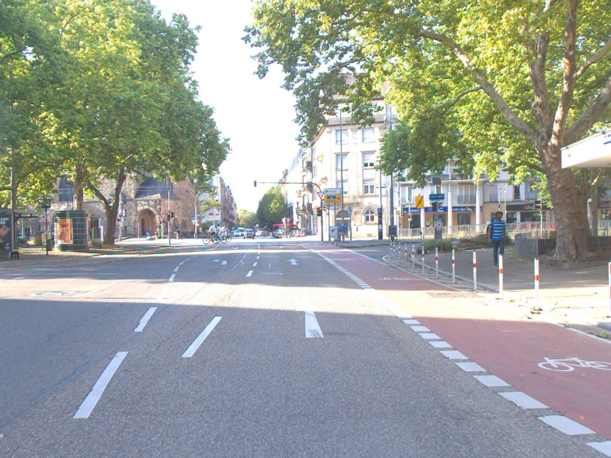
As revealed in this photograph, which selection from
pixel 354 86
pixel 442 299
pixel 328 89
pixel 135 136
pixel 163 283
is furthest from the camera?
pixel 135 136

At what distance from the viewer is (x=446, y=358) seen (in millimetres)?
7889

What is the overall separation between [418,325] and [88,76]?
34.8 meters

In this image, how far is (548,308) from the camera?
1268 cm

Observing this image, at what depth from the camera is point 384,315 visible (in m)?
11.7

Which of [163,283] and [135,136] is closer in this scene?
[163,283]

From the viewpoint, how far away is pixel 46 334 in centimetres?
961

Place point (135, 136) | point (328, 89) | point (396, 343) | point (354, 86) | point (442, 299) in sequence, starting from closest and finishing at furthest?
point (396, 343) < point (442, 299) < point (328, 89) < point (354, 86) < point (135, 136)

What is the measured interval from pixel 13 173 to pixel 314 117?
25.8 meters

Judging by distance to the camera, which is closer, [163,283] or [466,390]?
[466,390]

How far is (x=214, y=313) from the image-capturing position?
11.7m

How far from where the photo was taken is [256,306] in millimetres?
12927

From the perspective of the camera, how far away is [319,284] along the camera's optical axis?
57.5ft

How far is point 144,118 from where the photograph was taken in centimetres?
4335

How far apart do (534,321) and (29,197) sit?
57.3 m

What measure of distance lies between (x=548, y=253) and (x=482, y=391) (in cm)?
1785

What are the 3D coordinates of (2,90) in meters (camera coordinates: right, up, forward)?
(-14.86, 6.46, 33.65)

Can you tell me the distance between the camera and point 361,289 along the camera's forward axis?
54.0 ft

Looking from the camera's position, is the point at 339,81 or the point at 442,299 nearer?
the point at 442,299

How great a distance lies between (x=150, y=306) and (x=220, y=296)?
2.04m

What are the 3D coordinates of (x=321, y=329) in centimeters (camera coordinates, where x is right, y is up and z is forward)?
(24, -141, 1006)

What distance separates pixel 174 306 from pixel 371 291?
199 inches

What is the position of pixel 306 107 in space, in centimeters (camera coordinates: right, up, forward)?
(3, 456, 2686)
